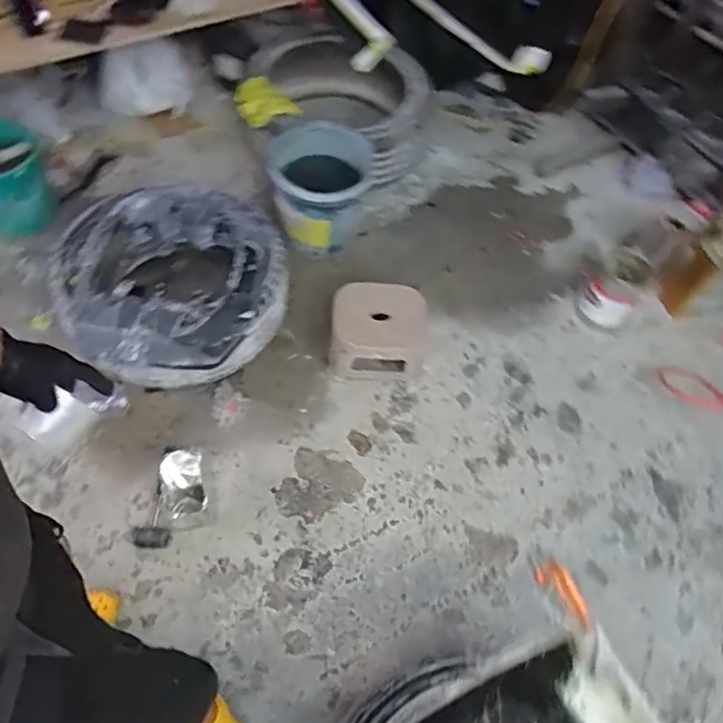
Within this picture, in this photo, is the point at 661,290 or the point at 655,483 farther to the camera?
the point at 661,290

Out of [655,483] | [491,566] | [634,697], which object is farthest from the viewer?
[655,483]

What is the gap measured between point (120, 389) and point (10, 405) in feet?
2.771

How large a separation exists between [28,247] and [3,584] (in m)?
1.676

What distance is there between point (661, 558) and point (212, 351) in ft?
4.030

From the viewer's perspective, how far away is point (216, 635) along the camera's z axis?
3.999 feet

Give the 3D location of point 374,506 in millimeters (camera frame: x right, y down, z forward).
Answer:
(32, 364, 1405)

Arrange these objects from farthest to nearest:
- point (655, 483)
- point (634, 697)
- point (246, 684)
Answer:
point (655, 483) → point (246, 684) → point (634, 697)

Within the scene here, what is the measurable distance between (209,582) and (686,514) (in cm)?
121.8

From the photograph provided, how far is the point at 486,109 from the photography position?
236.4cm

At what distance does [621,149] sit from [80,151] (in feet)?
6.894

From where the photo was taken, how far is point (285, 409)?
1.531 metres

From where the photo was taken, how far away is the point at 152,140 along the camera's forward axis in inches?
79.70

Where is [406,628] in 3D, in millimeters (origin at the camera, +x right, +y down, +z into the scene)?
(100, 601, 1256)

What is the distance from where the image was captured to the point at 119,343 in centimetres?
135.0

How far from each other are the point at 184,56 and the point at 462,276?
4.599 ft

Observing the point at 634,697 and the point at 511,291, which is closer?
the point at 634,697

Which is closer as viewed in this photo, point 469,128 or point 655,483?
point 655,483

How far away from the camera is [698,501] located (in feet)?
4.841

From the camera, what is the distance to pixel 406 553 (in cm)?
134.9

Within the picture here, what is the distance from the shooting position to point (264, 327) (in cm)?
151.7

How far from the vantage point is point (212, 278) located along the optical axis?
5.735 ft

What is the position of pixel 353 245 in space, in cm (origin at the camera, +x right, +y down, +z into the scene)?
(-2.8, -38.6, 185.1)
